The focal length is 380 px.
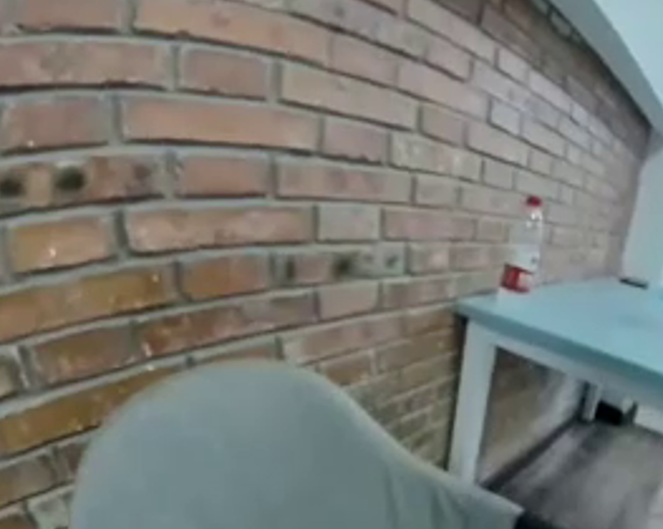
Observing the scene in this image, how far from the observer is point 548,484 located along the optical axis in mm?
1066

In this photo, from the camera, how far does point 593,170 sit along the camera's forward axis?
1041 millimetres

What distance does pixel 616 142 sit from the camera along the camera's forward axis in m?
1.119

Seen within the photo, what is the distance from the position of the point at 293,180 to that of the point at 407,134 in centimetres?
21.0

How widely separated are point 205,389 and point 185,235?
0.635 ft

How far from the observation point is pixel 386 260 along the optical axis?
0.637 m

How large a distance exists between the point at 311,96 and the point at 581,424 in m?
1.790

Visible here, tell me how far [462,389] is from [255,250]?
0.546 meters

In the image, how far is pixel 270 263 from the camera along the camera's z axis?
526mm

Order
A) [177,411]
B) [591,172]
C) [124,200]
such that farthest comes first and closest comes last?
[591,172] > [124,200] > [177,411]

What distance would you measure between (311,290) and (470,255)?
1.208ft

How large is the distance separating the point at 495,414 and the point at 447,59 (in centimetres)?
89.2

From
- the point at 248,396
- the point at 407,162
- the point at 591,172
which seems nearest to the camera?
the point at 248,396

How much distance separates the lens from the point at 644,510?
85.8 cm

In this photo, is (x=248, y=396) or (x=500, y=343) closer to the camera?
(x=248, y=396)

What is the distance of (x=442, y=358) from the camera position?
2.503ft

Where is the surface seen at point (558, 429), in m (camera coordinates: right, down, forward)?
(0.970, 0.691, 1.337)

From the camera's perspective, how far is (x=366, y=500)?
376mm

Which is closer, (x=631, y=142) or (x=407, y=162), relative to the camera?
(x=407, y=162)

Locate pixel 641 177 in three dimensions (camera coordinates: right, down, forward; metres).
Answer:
(1.300, -0.481, 1.362)

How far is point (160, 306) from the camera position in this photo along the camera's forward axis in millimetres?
454

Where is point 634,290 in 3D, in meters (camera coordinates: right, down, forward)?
(1.012, 0.031, 1.044)

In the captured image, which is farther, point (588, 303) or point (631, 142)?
point (631, 142)
